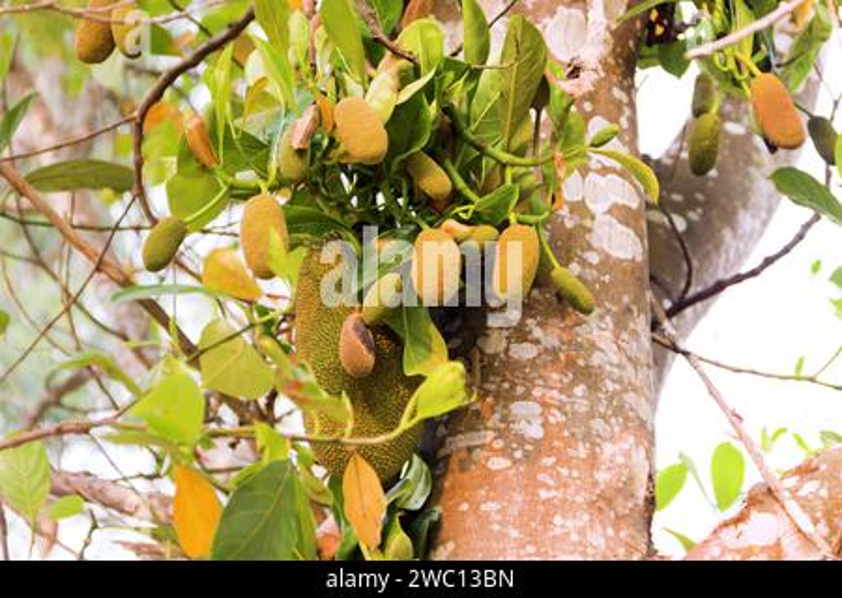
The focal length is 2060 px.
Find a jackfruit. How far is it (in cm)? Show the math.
Pixel: (363, 391)
Edges: (304, 260), (393, 477)
Size in the image = sqrt((393 - 304)^2 + (477 - 260)^2) = 235 px
Physical size: about 27.6 cm
Depth = focal length * physical size / size in the image = 2060 * 27.6 / 235 = 241.9 cm
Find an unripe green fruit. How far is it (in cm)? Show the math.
Pixel: (261, 232)
Edges: (259, 277), (264, 195)
Size in the image = sqrt((264 - 259)^2 + (277 - 195)^2) = 82 px
Physical size: about 9.0 cm
Depth = focal length * physical size / size in the image = 2060 * 9.0 / 82 = 226.1 cm
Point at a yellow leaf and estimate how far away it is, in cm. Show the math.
Pixel: (363, 501)
Edges: (356, 453), (373, 548)
Size in the image = sqrt((373 - 356)^2 + (548 - 453)^2) = 97 px
Physical size: about 10.9 cm
Depth = focal length * physical size / size in the image = 2060 * 10.9 / 97 = 231.5 cm
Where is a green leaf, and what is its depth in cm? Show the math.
Pixel: (519, 73)
Edges: (508, 146), (528, 21)
Size in the image = sqrt((528 - 508)^2 + (146 - 21)^2) = 127 px
Physical size: about 14.7 cm
Depth = focal length * physical size / size in the image = 2060 * 14.7 / 127 = 238.4 cm
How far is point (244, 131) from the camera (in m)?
2.447
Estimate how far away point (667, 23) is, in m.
2.927
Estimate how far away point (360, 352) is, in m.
2.291
